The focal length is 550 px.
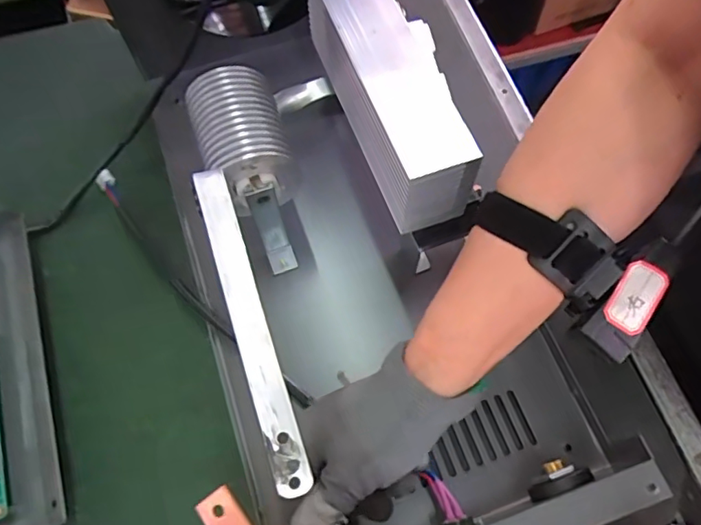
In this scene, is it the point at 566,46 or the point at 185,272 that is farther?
the point at 566,46

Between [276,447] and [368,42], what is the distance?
0.251 metres

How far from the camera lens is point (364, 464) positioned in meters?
0.295

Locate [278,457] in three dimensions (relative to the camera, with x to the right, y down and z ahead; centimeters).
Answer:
(-3.6, 9.7, 27.4)

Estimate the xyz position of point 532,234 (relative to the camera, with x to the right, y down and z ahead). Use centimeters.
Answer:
(9.3, -1.4, 28.0)

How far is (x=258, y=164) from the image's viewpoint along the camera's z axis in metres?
0.355

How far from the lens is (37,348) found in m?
0.414

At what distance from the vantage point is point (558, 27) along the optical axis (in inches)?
50.66

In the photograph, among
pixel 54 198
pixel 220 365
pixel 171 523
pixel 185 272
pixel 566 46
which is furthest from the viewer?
pixel 566 46

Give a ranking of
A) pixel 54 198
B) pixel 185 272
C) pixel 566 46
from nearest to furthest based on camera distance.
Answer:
pixel 185 272
pixel 54 198
pixel 566 46

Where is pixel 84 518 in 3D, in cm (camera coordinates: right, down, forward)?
(-17.8, 17.1, 36.8)

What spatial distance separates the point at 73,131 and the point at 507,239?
0.433 meters

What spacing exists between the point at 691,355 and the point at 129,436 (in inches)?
16.29

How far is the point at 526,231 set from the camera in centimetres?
28.1

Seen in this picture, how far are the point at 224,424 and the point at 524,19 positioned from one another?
1173 mm

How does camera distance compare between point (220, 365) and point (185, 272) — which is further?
point (185, 272)

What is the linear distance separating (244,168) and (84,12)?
412mm

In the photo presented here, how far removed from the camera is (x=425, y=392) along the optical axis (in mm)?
288

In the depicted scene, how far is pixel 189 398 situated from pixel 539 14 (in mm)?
1192

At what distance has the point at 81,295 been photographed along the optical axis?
442 mm

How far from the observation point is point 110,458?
0.385 meters

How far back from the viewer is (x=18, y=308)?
418 mm
